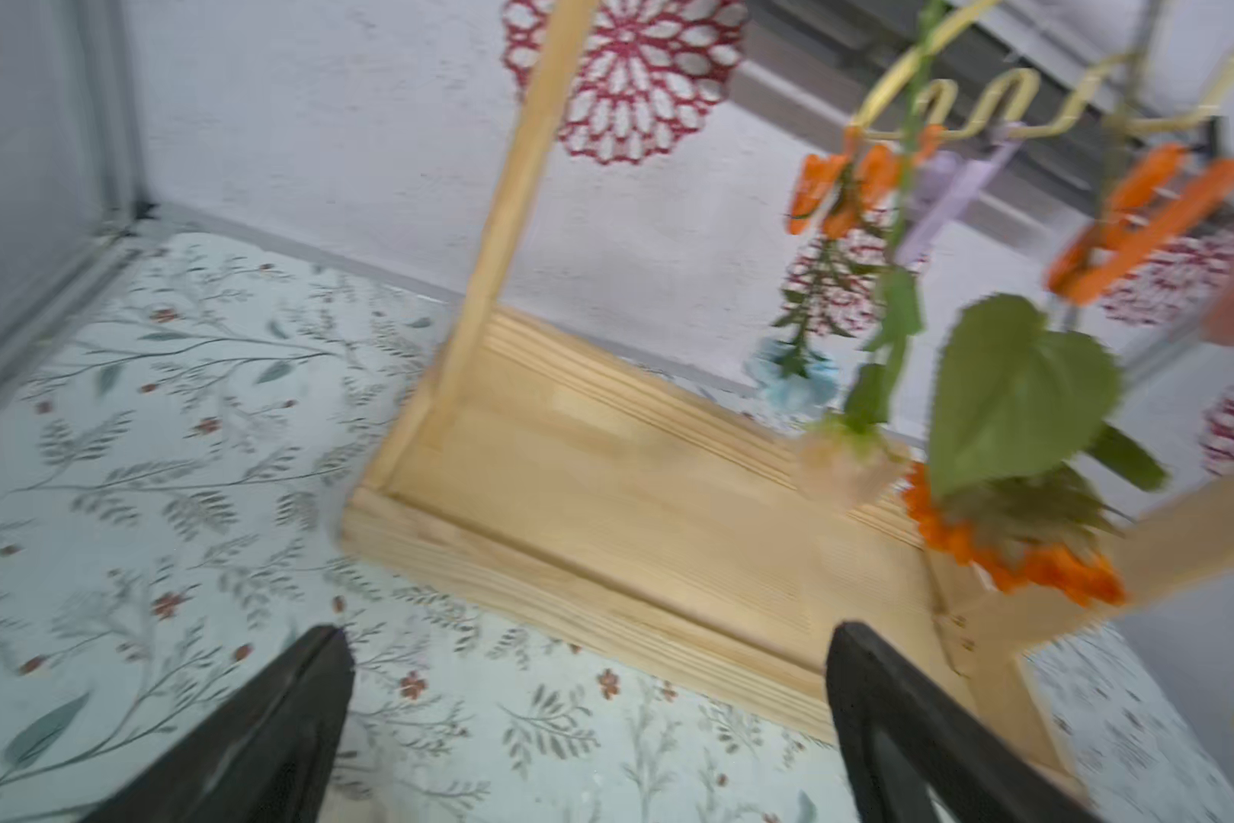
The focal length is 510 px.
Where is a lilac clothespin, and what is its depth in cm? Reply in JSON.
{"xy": [959, 182], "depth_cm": 26.6}
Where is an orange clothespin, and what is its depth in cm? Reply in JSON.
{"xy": [1133, 229], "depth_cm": 17.8}
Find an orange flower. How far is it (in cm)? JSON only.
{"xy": [1051, 567], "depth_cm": 22.6}
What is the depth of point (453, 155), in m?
0.469
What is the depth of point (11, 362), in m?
0.325
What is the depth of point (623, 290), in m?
0.578
